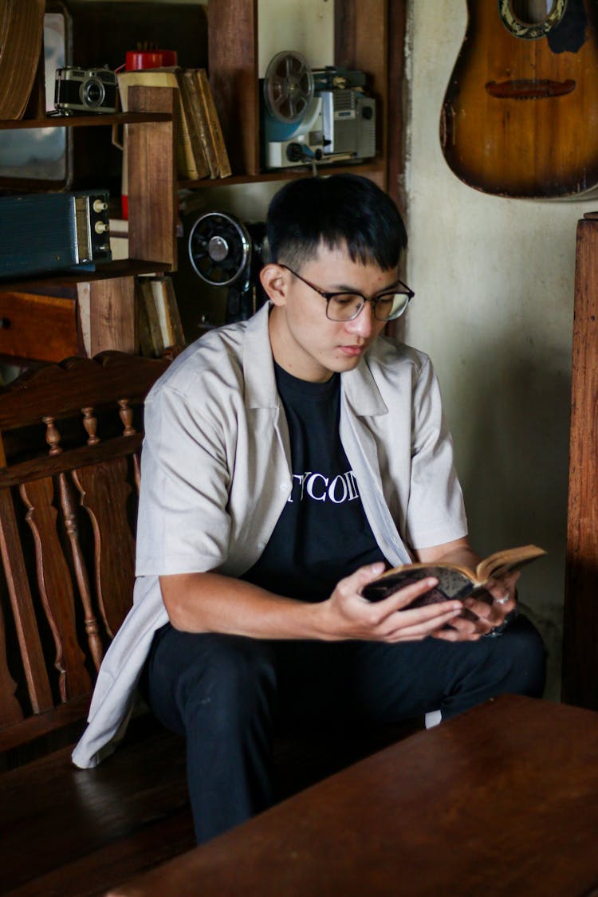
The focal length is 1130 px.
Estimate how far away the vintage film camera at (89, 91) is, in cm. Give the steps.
Opposite edges: (54, 91), (117, 91)
True span ≈ 13.2 cm
Apparent span = 117 − 54 = 63 px
Distance from the camera = focal length × true span ÷ apparent span = 1130 × 13.2 ÷ 63 = 236.8 cm
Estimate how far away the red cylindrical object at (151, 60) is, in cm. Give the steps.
Opposite edges: (124, 61), (177, 58)
True span ≈ 13.7 cm
Apparent span = √((177 − 124)² + (61 − 58)²) = 53 px
Distance from the camera = focal length × true span ÷ apparent span = 1130 × 13.7 ÷ 53 = 292.1 cm
